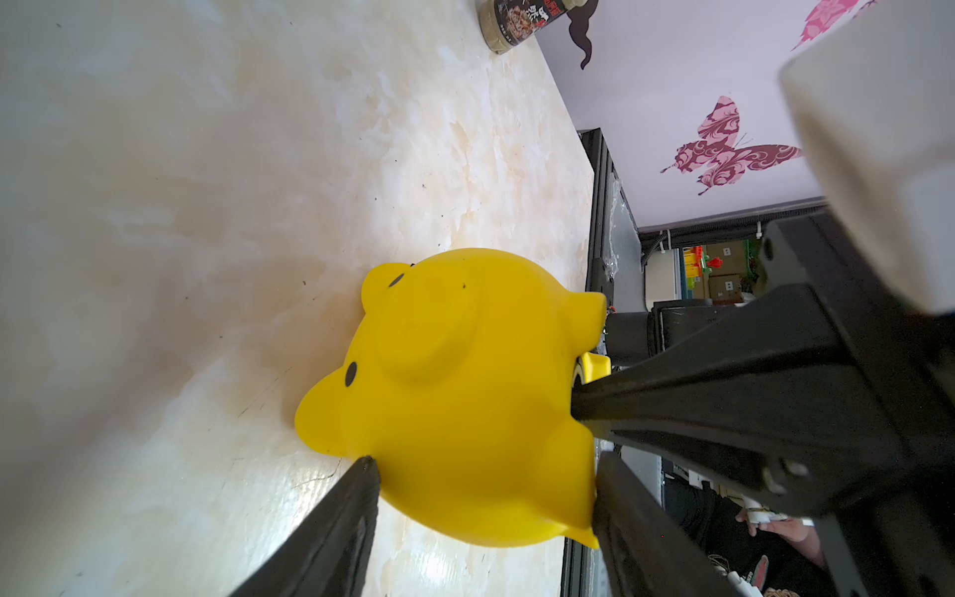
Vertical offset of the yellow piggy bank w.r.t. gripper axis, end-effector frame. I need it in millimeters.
Up: 14 mm.

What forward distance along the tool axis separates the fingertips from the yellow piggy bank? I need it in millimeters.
15 mm.

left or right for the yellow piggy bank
Left.

